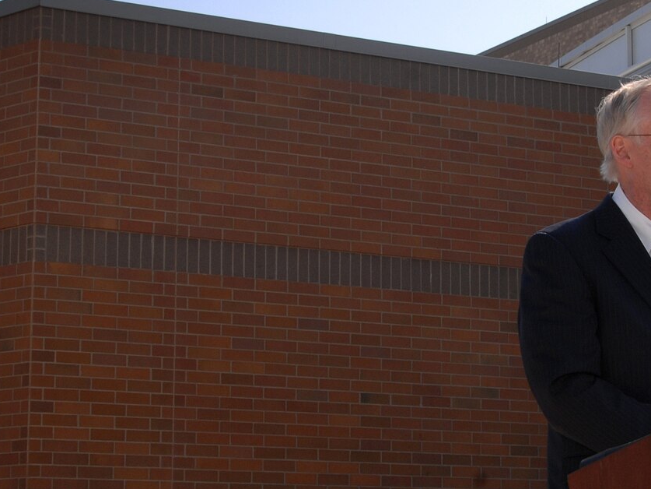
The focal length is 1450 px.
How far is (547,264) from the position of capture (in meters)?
3.28

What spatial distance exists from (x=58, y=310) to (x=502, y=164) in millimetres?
4404

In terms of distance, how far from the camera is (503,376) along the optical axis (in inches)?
523

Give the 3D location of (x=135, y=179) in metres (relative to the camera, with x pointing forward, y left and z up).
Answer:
(12.33, 1.60, 0.55)

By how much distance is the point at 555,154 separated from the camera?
13.9 meters

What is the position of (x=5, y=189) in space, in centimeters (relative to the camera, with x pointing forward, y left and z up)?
(1220, 266, 46)

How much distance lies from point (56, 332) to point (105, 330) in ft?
1.36

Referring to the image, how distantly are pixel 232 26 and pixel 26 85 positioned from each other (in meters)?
1.88

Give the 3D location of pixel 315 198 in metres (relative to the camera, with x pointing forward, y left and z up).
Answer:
(12.88, 0.09, 0.40)

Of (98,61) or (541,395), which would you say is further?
(98,61)

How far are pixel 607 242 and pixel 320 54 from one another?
9.94 metres

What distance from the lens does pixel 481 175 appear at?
13501mm

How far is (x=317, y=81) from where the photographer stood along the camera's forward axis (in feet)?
42.8

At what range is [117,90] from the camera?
1236 centimetres

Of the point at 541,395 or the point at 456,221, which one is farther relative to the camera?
the point at 456,221

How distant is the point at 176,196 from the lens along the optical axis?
12.4m

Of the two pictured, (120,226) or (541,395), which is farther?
(120,226)

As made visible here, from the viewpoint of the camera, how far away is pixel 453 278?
13.2 m

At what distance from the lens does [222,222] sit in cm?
1253

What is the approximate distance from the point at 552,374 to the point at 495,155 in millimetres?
10601

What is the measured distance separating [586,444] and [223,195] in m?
9.68
